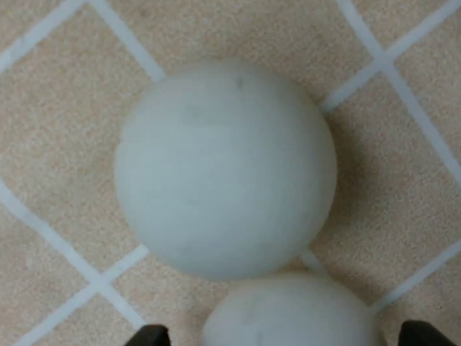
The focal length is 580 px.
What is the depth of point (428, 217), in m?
0.136
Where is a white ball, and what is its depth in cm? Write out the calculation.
Position in the image: (226, 158)
Endpoints: (115, 170), (336, 170)
Size in the image = 336 - 115 = 221 px
True size: about 3.8 cm
Distance from the camera = focal length * true size / size in the image = 580 * 3.8 / 221 = 10.0 cm
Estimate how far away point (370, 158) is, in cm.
13.0
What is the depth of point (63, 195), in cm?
12.2
